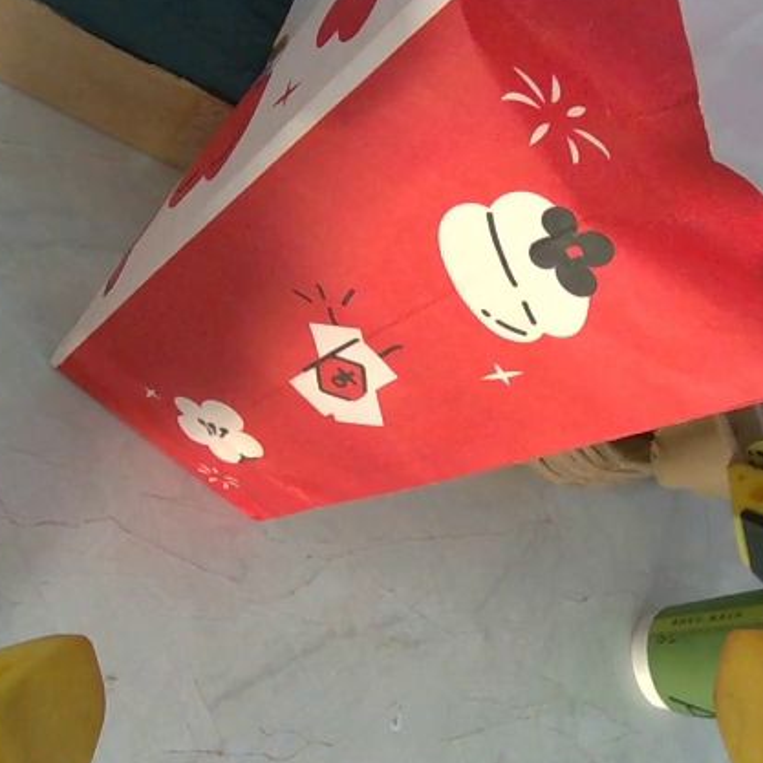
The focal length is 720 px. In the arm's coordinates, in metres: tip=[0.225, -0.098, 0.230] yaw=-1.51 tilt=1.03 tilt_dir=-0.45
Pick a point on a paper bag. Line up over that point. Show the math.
Paper bag: pixel (482, 236)
Where the gripper would land: (11, 685)
Offset right in the image ≈ 0.031 m
Offset up in the image ≈ 0.087 m
Image right, in the arm's axes = (cos(yaw), sin(yaw)) = (cos(-1.51), sin(-1.51)) = (0.061, -0.998)
Image up, in the arm's axes = (-sin(yaw), cos(yaw)) = (0.998, 0.061)
Move = offset right × image right + offset up × image up = 0.031 × (0.061, -0.998) + 0.087 × (0.998, 0.061) = (0.089, -0.026) m
Target = tip + move = (0.225, -0.098) + (0.089, -0.026) = (0.314, -0.124) m
Length of the move = √(0.089² + (-0.026)²) = 0.093 m
Lined up before moving (within 0.02 m)? 0.093 ≥ 0.02, so no
